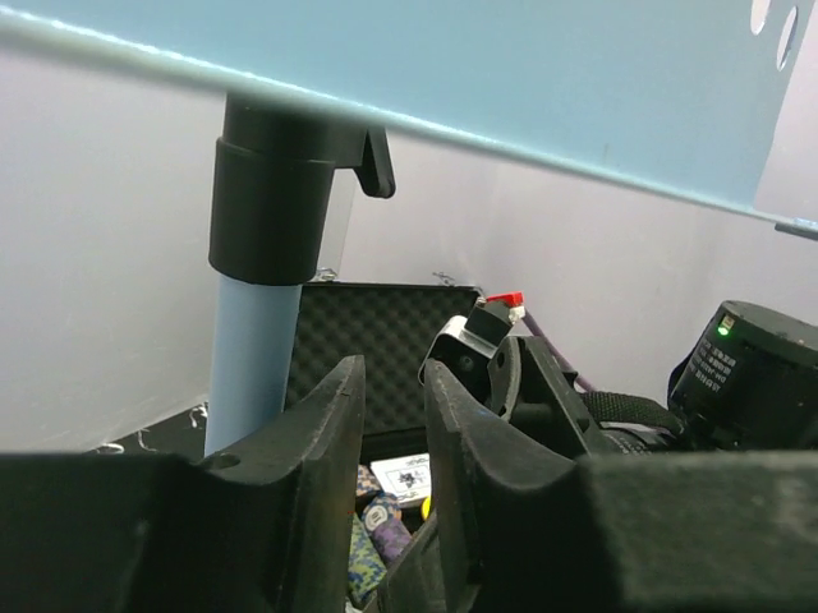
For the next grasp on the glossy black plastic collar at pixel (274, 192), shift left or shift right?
I'm going with left.
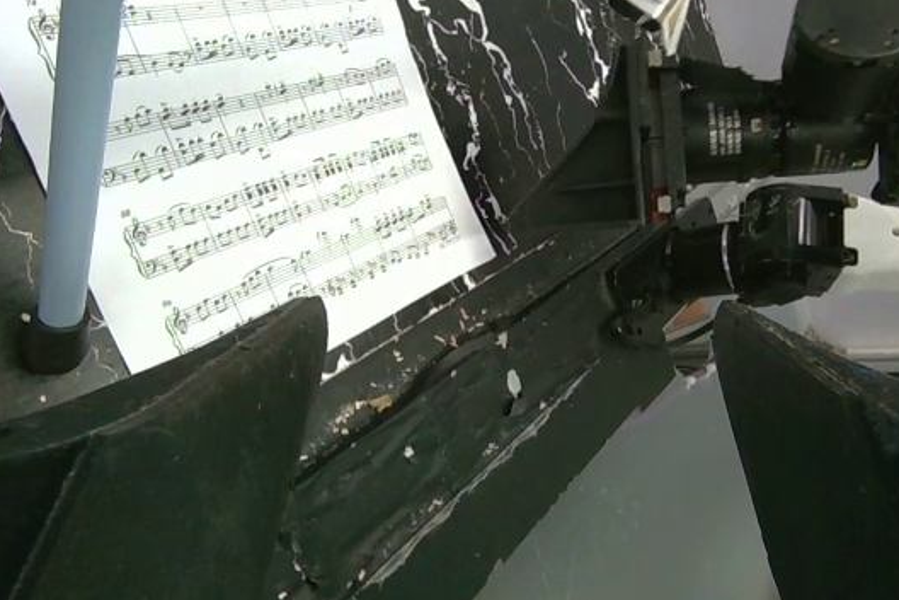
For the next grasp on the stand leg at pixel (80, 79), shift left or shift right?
I'm going with left.
